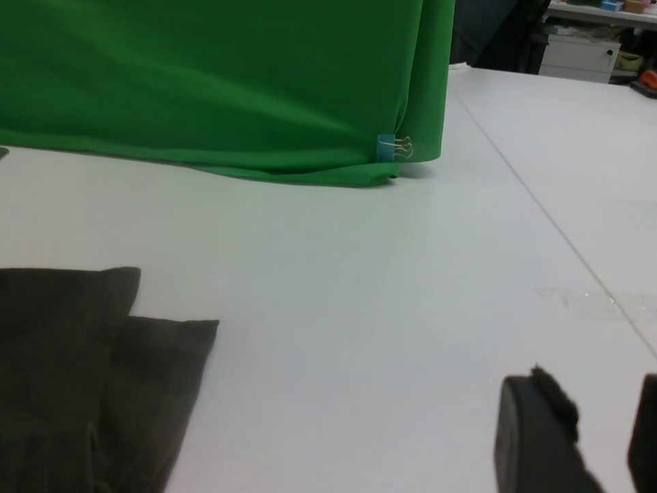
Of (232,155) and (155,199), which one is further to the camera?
(232,155)

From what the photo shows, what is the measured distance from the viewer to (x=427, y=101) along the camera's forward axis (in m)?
0.656

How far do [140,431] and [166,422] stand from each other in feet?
0.044

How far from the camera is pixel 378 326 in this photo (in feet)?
1.394

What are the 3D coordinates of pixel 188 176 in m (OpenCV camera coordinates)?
(-0.137, -0.069, 0.621)

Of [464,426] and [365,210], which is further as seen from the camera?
[365,210]

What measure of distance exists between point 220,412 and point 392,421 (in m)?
0.095

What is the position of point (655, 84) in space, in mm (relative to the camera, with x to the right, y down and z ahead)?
(663, -328, 1236)

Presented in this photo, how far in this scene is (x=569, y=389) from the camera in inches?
14.98

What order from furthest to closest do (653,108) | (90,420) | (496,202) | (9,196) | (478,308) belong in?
(653,108) > (496,202) > (9,196) > (478,308) > (90,420)

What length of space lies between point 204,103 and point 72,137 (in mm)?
139

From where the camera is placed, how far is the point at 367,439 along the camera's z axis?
332 mm

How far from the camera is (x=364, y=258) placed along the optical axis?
0.508 m

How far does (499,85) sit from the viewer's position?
44.68 inches

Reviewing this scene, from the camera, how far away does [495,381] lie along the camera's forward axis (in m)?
0.383

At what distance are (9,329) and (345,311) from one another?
21.0 centimetres

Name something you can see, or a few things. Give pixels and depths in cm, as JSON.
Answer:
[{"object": "small clip", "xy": [393, 148], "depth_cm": 66.2}, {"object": "green backdrop", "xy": [185, 74], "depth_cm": 62.4}]

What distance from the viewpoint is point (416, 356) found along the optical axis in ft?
1.308
